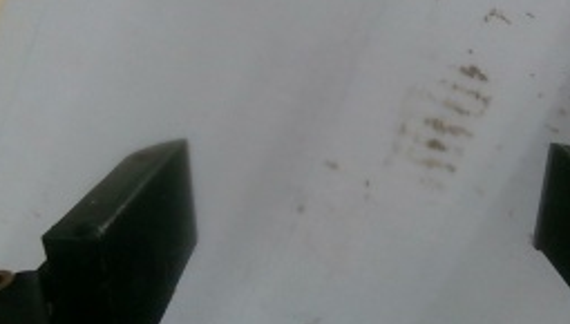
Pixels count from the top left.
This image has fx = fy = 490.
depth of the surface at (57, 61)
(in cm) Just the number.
29.4
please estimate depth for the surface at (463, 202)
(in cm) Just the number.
27.3
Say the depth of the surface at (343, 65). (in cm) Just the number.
27.3
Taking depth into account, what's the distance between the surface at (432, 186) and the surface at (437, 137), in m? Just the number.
0.028
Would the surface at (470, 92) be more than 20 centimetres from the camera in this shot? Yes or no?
yes
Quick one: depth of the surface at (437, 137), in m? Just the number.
0.271
